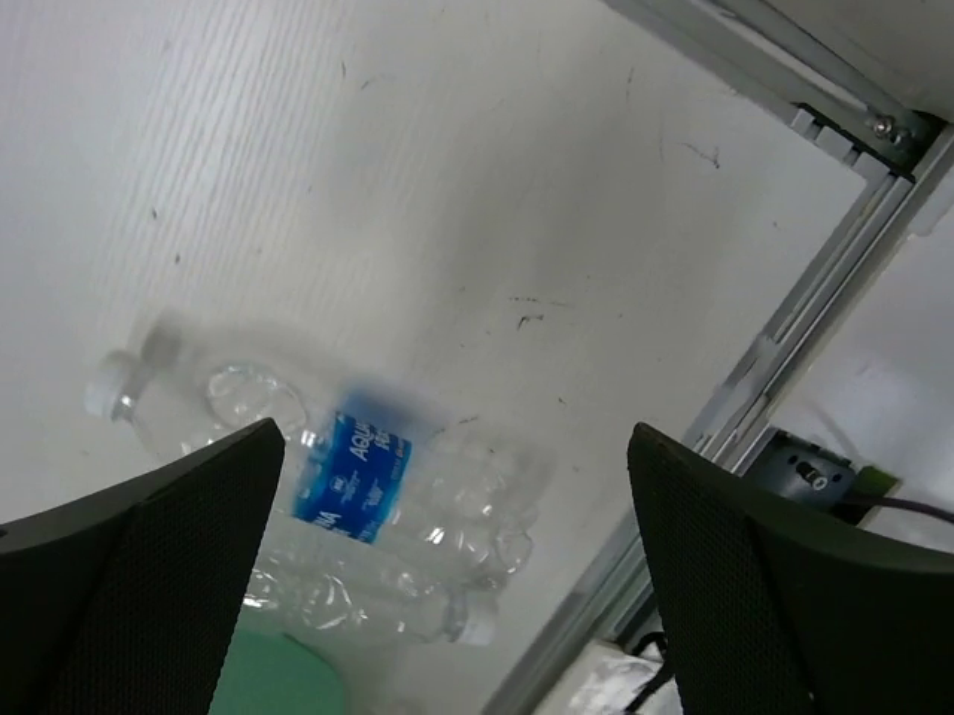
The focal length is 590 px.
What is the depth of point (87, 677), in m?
0.077
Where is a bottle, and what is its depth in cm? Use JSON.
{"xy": [436, 510], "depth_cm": 36.3}
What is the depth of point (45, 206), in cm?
26.3
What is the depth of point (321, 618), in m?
0.390
